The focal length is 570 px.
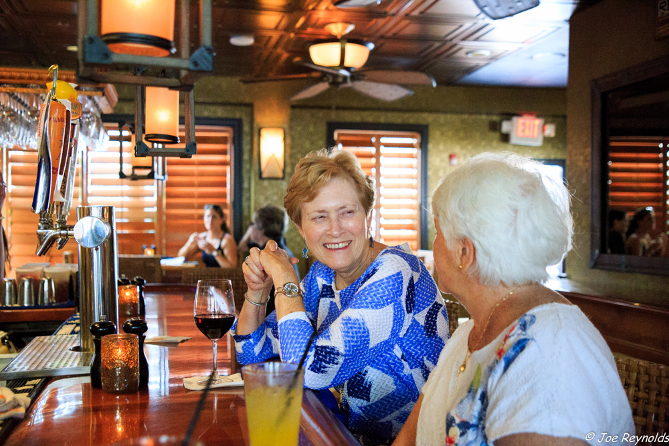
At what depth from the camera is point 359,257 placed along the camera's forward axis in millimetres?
1825

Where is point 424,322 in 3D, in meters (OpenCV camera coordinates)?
(0.25, 0.28, 1.60)

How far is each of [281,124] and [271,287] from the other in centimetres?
595

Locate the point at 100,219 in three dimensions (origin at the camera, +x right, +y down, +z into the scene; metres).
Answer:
(-0.66, -0.01, 1.60)

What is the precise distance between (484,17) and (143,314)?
4.12 metres

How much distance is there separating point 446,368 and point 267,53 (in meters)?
5.57

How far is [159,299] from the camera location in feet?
9.52

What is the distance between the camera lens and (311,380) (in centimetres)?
138

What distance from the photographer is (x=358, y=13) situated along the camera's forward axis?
501cm

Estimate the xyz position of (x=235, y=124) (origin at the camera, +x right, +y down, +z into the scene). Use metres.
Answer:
(-1.29, -1.28, 7.43)

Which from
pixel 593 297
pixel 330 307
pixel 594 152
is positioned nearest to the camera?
pixel 330 307

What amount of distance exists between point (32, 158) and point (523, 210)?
24.8 feet

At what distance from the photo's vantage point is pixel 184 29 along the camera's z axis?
1025 mm

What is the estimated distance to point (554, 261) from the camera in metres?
1.12

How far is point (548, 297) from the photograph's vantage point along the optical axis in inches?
42.1

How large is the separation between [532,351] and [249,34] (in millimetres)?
5195

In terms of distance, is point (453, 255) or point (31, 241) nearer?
point (453, 255)

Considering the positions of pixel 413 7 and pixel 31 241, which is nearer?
pixel 413 7

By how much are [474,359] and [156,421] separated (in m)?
0.62

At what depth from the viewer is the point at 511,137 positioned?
26.3 feet

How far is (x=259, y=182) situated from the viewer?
745 cm

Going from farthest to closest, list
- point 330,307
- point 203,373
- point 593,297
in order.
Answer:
1. point 593,297
2. point 330,307
3. point 203,373

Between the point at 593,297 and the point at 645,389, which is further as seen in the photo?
the point at 593,297
